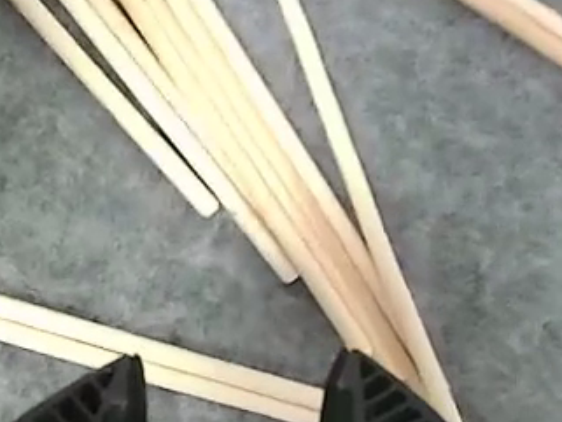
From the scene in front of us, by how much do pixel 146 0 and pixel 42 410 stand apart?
135mm

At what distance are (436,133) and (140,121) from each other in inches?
3.42

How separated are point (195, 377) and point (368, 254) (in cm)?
5.8

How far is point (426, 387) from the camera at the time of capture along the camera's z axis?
0.216m

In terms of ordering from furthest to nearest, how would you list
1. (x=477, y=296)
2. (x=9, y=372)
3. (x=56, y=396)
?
(x=477, y=296) → (x=9, y=372) → (x=56, y=396)

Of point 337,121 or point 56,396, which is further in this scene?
point 337,121

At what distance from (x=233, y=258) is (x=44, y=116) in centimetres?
6.3

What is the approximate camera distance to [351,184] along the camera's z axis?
221 millimetres

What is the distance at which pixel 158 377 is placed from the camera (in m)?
0.202

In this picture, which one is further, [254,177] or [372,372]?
[254,177]

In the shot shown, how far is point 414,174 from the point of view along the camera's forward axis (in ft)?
0.761

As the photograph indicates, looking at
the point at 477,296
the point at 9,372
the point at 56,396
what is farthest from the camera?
the point at 477,296

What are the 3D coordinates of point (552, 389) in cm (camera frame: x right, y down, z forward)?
(7.8, 5.2, 23.5)

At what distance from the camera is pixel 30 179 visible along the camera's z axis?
20.3cm

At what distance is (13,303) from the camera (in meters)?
0.195

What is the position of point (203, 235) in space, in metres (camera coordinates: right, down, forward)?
(-0.021, 0.007, 0.213)

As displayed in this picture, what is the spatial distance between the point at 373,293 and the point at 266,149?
0.049 metres

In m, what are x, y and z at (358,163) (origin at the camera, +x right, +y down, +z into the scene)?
(0.021, -0.013, 0.222)

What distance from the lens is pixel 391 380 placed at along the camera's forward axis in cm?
11.9

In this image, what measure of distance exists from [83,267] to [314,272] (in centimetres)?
6.1

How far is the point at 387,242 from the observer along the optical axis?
0.220 meters

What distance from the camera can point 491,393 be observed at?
0.751 ft

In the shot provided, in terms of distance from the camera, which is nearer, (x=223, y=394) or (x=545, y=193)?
(x=223, y=394)
